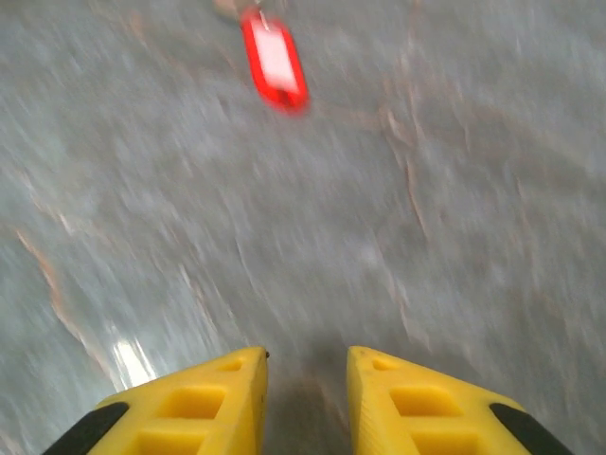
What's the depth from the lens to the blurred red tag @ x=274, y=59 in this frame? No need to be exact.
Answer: 6 inches
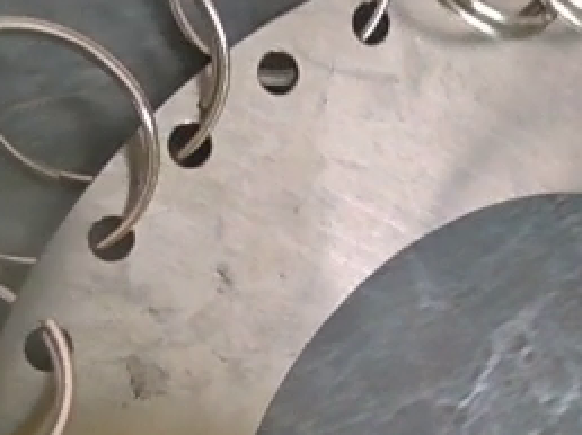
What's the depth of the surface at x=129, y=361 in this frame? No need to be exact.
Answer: 3 inches
